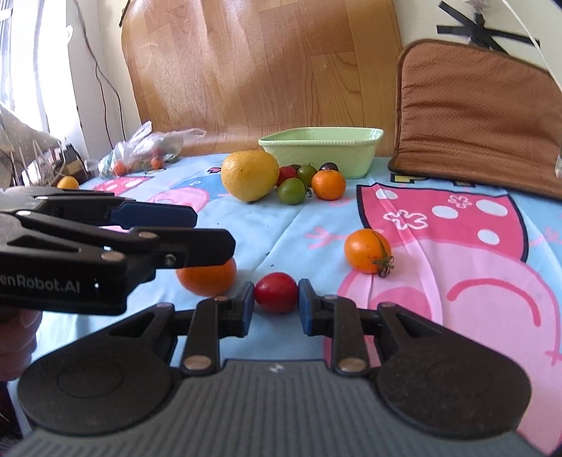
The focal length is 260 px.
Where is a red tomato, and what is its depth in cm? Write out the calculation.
Location: (276, 292)
Edges: (276, 272), (276, 313)
Span in the image = 313 - 272 = 41 px
True span ≈ 2.2 cm
Distance = focal length · true span / span in the image = 260 · 2.2 / 41 = 14.0 cm
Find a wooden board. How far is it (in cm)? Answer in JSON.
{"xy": [241, 70], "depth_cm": 49.8}
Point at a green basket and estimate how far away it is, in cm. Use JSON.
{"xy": [346, 146], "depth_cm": 29.9}
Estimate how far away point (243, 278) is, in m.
0.19
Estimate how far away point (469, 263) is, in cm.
15.3
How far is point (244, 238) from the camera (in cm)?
23.4
